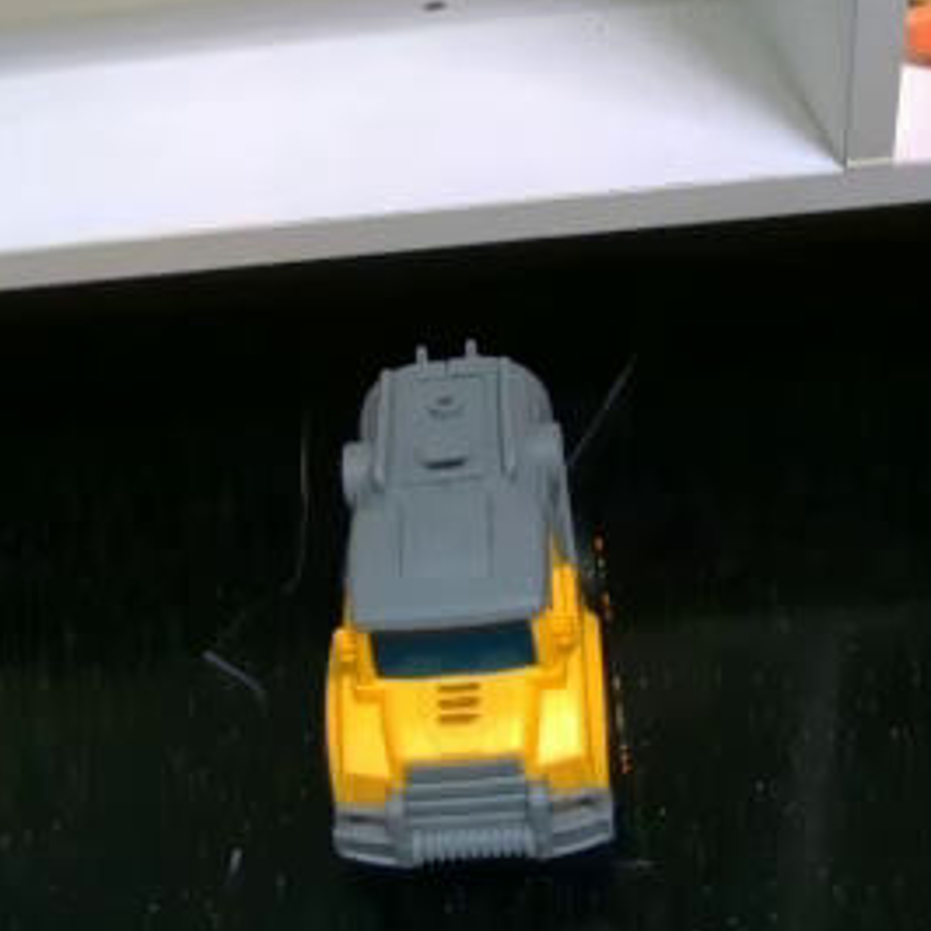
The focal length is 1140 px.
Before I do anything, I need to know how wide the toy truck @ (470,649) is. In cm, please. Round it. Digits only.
5
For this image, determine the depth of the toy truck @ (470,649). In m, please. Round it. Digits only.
0.22
